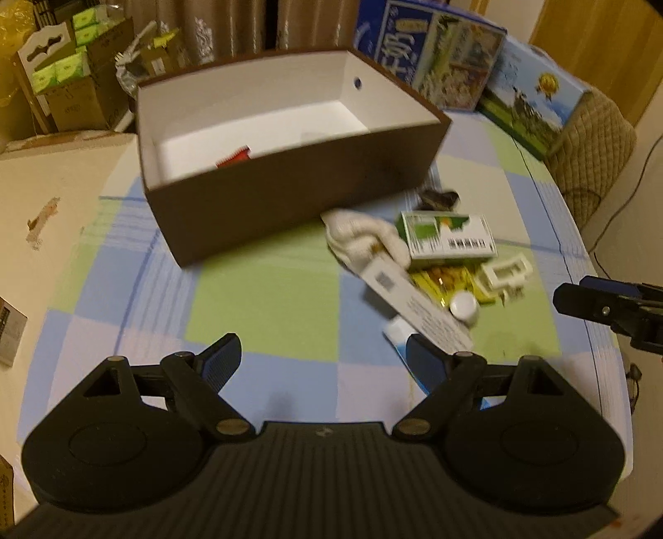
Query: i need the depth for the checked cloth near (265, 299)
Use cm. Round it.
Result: Roughly 31 centimetres
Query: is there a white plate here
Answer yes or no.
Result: No
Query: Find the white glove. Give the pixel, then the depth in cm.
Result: (365, 240), 30 centimetres
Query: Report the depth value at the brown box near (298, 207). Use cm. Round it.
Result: Roughly 33 centimetres
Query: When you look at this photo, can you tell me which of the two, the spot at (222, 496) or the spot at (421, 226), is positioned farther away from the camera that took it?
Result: The spot at (421, 226)
